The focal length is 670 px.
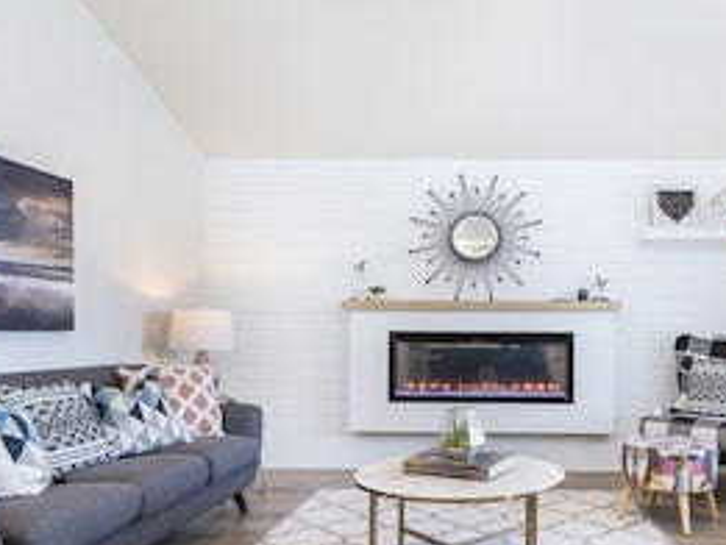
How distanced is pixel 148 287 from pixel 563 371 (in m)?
2.83

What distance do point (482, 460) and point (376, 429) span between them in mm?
2337

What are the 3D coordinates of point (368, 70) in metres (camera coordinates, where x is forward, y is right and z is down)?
(4.43, 0.10, -1.21)

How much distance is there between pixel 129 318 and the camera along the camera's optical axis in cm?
446

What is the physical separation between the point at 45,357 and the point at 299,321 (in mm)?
1790

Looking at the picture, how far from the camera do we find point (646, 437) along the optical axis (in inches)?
135

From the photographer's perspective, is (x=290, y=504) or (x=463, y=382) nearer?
(x=290, y=504)

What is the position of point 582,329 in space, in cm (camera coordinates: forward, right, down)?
(459, 161, 42)

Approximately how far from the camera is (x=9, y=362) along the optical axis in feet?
11.6

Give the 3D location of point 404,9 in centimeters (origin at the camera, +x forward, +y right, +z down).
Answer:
(400, 29, -143)

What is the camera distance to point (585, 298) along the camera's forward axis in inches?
182

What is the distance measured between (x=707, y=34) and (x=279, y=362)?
3.58m

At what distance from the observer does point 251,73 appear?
15.1 ft

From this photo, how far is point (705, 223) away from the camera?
15.1ft

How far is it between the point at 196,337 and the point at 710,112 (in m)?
3.64

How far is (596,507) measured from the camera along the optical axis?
11.6ft

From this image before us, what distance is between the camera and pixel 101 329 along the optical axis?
422 cm

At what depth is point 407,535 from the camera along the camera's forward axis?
3.06m

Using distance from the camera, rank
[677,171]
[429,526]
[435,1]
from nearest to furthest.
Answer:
[429,526]
[435,1]
[677,171]

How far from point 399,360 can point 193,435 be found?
65.8 inches

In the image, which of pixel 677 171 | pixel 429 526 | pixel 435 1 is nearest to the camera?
pixel 429 526

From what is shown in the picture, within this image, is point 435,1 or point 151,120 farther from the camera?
point 151,120
